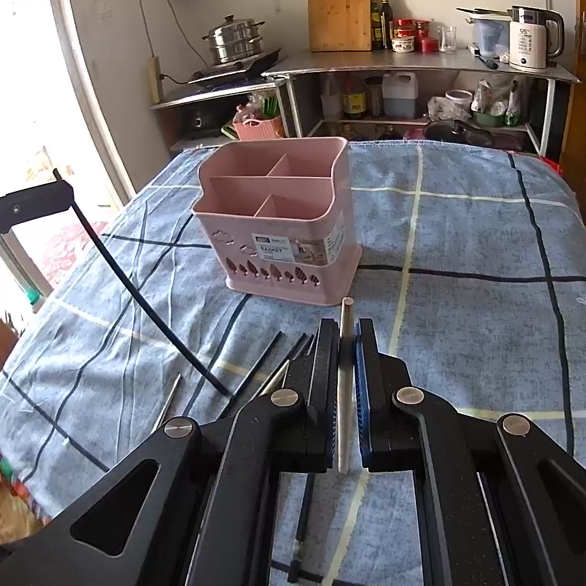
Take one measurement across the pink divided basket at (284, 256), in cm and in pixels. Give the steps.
Physical span ≈ 17.1 cm
Edge pixels: (273, 140), (280, 298)
Apparent span = √((280 − 273)² + (298 − 140)²) = 158 px
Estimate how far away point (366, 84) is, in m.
1.476
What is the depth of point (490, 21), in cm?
104.1
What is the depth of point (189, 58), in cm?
153.0
